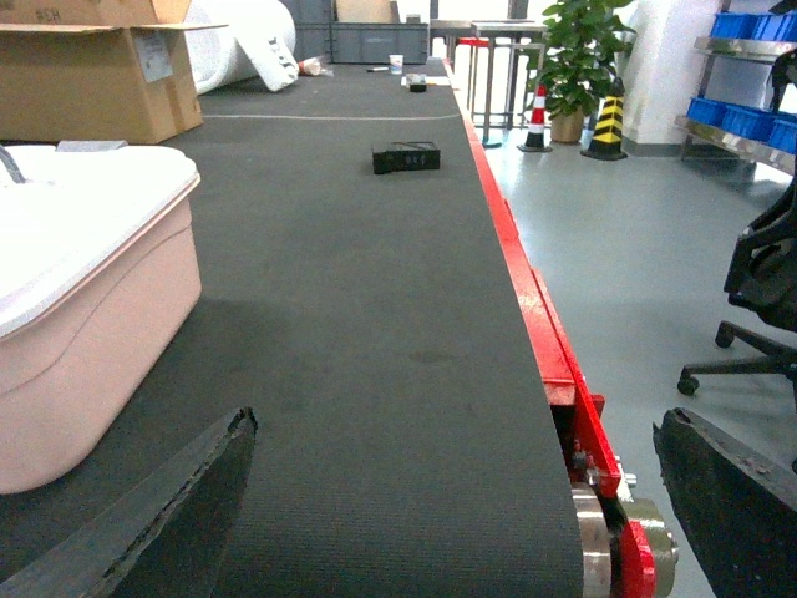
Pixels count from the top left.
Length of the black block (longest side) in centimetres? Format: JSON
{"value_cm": 13.5}
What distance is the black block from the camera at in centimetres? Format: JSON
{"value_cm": 98.4}
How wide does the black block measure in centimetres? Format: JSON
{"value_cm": 6.3}
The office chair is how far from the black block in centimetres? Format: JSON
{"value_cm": 110.5}
